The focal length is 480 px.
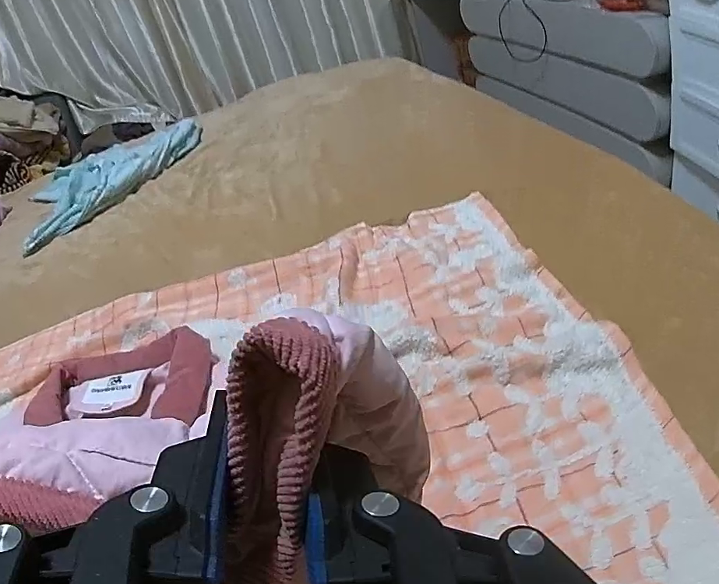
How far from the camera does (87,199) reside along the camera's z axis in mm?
933

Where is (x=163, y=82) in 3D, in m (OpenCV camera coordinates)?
(-1.008, -1.137, 2.237)

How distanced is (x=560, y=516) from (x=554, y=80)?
1570mm

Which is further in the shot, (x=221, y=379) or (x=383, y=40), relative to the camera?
(x=383, y=40)

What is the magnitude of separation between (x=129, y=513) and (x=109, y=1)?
2683mm

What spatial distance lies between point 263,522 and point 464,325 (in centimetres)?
36.5

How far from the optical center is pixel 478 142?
0.767 metres

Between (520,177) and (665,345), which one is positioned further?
(520,177)

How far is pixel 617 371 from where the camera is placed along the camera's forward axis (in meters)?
0.359

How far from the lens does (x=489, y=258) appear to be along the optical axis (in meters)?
0.509

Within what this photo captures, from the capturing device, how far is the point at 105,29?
6.468 ft

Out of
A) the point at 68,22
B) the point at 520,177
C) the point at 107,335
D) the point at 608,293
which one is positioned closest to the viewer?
the point at 608,293

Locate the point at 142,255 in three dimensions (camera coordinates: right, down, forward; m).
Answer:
(-0.353, -0.062, 0.727)

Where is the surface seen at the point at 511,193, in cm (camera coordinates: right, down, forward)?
(20.7, -12.9, 61.2)

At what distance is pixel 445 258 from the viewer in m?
0.528

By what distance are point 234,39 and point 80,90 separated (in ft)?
2.926

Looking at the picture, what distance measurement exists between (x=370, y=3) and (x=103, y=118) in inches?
62.97

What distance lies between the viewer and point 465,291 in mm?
478

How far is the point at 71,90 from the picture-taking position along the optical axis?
82.11 inches

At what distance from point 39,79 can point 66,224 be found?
1761 millimetres

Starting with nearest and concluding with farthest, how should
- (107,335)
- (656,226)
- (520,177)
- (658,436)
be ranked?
(658,436) < (656,226) < (107,335) < (520,177)

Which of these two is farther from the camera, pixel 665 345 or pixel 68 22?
pixel 68 22

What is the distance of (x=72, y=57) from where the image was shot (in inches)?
78.60
